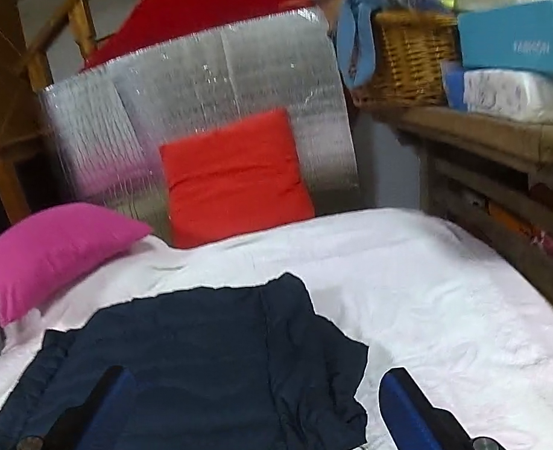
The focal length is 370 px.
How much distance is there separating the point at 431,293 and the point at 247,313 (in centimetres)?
28.9

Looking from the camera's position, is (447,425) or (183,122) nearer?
(447,425)

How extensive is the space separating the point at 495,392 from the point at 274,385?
0.262 metres

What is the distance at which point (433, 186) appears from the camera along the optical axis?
1200 millimetres

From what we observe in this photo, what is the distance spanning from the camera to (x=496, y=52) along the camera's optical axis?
511mm

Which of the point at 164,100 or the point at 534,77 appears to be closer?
the point at 534,77

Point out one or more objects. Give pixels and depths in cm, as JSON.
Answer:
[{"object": "wicker basket", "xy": [410, 60], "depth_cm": 70.8}]

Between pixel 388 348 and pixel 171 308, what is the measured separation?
1.018 feet

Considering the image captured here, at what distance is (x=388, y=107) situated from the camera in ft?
2.678

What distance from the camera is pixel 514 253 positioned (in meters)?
0.812

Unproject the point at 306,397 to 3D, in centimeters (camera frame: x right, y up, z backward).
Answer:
(3.2, -17.1, -34.3)

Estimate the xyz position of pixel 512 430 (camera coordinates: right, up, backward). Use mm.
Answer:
(262, -209, -295)

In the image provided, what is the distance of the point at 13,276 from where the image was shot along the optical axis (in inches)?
25.34

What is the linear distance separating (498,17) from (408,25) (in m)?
0.227

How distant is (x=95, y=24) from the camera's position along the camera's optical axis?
3.663 ft

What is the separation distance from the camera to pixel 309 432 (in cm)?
31.4

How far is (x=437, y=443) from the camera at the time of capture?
0.230 ft

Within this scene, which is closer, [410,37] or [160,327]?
[160,327]
